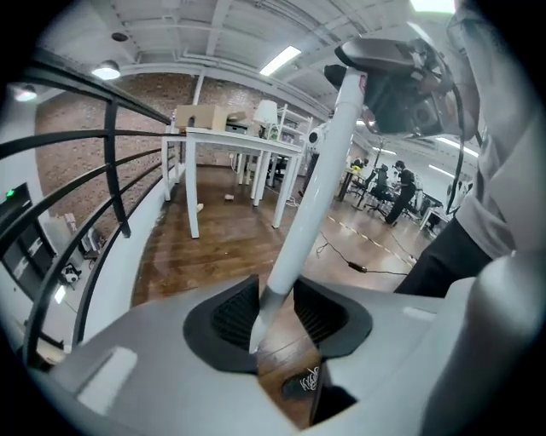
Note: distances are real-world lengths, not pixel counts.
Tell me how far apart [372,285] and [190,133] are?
1650 millimetres

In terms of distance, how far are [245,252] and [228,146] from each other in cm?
90.5

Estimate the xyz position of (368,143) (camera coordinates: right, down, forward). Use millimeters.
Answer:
(4209, -3145, 4556)

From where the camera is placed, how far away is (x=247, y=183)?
2438 mm

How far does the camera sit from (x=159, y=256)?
669 millimetres

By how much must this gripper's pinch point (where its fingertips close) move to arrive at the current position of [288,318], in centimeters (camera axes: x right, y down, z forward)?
(6.8, 47.7, 42.9)

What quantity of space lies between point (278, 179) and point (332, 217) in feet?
5.730

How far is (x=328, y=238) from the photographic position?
4.356 ft

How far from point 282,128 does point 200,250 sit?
12.161 ft

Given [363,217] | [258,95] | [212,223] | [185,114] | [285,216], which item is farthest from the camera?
[258,95]

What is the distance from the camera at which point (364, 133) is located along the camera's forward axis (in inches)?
170.26

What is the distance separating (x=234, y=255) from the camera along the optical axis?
87.0 cm

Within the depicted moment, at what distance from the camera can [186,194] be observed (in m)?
1.532

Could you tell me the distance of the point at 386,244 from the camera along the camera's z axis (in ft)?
4.841

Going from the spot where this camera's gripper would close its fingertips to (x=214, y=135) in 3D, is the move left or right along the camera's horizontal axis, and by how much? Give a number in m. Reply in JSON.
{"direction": "left", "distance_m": 0.352}

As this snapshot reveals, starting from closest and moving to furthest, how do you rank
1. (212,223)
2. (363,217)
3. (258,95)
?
1. (212,223)
2. (363,217)
3. (258,95)

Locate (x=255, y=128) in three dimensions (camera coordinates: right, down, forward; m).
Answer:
(-0.527, -2.512, 3.343)

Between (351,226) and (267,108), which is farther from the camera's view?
(351,226)

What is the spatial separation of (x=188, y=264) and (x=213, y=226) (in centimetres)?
44.1

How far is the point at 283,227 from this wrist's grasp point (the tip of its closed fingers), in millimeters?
1236

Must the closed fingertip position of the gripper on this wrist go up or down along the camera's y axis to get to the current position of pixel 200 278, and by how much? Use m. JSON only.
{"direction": "down", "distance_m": 0.326}

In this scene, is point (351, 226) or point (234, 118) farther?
point (351, 226)

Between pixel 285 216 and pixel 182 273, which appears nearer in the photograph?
pixel 182 273

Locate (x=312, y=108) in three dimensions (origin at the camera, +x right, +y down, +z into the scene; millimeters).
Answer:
(1405, -3800, 3766)

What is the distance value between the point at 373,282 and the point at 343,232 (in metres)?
0.775

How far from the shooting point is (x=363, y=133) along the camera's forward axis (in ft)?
14.269

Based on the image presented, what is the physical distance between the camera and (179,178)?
2.032 m
